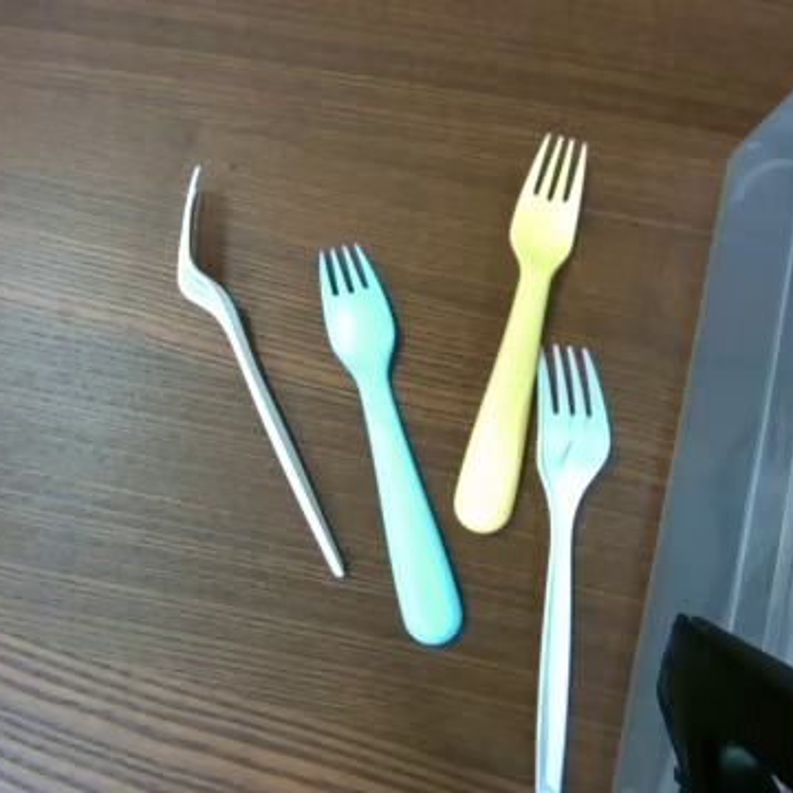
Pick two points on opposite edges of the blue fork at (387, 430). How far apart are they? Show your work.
Actual size ≈ 15.5 cm
Endpoints: (341, 251), (443, 641)
Size in pixels = √((443 - 341)² + (641 - 251)²) = 403 px
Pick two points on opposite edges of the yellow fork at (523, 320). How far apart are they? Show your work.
Actual size ≈ 16.6 cm
Endpoints: (480, 532), (562, 137)
Size in pixels = √((562 - 480)² + (532 - 137)²) = 403 px
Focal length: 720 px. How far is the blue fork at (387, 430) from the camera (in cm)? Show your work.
Depth = focal length × actual size / size in pixels = 720 × 15.5 / 403 = 27.7 cm
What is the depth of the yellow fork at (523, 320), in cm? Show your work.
Depth = focal length × actual size / size in pixels = 720 × 16.6 / 403 = 29.7 cm
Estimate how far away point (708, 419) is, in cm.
27.0
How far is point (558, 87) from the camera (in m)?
0.302
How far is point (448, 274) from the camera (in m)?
0.289
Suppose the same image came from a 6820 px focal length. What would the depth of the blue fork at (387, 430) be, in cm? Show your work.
Depth = focal length × actual size / size in pixels = 6820 × 15.5 / 403 = 262.3 cm
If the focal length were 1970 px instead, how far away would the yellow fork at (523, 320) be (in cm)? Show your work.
Depth = focal length × actual size / size in pixels = 1970 × 16.6 / 403 = 81.1 cm
